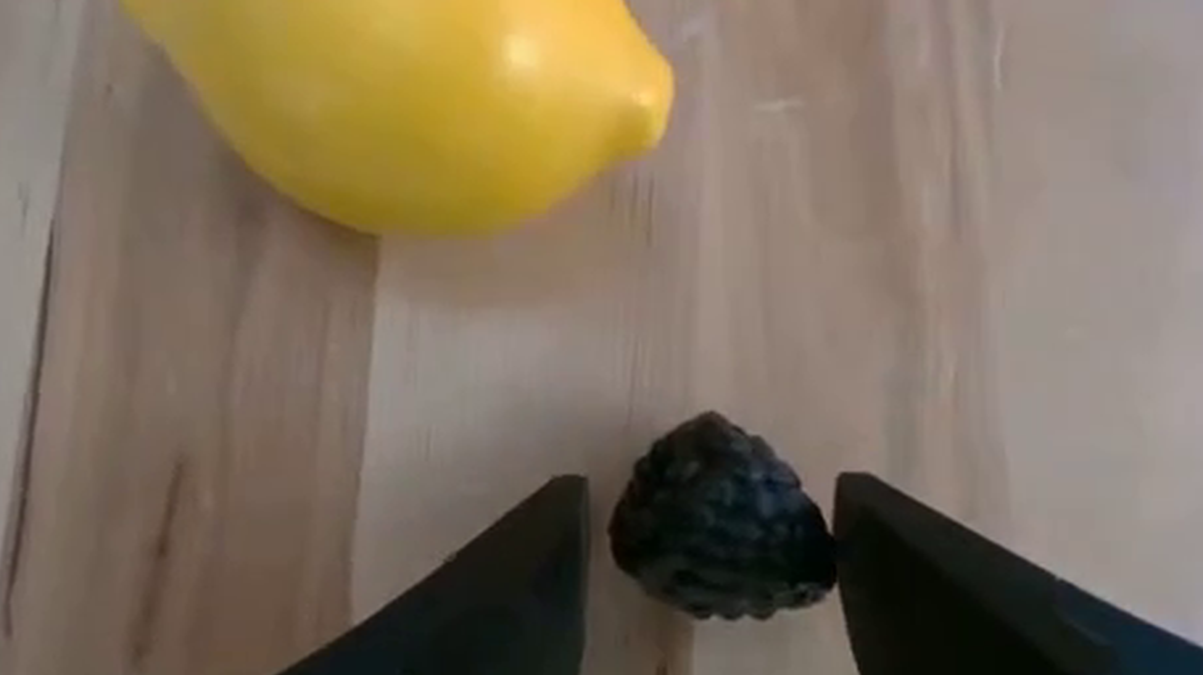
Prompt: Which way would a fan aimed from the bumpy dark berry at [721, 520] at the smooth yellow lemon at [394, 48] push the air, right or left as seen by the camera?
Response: left

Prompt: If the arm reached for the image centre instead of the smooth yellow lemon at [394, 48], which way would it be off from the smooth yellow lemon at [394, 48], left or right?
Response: right

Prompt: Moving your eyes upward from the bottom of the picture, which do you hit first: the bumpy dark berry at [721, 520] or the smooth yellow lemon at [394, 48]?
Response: the bumpy dark berry

